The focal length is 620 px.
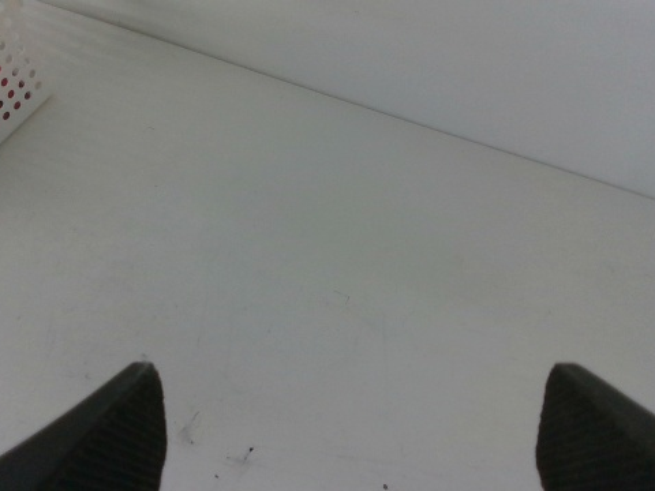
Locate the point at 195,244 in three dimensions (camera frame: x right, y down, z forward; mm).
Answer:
(-121, -1, 561)

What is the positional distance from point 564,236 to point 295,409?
0.298 meters

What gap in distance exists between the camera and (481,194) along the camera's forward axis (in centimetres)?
60.7

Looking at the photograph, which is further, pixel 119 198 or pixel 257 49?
pixel 257 49

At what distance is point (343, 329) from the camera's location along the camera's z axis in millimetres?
520

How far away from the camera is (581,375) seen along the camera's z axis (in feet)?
0.360

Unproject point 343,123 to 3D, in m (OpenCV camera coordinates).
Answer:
(0.017, -0.129, 0.654)

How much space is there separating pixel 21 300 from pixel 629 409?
0.526 meters

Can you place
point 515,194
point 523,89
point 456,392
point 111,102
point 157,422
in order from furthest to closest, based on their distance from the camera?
point 111,102
point 515,194
point 523,89
point 456,392
point 157,422

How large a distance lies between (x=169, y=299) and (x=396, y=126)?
0.982 feet

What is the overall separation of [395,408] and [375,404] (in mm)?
15

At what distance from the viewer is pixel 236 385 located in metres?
0.488

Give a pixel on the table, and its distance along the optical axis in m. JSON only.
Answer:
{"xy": [359, 232], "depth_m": 0.577}

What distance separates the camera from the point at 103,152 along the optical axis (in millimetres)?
617

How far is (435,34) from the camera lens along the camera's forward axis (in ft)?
1.827

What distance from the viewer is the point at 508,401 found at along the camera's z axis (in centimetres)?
49.0

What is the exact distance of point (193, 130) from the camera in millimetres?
640

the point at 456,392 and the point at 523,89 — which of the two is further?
the point at 523,89
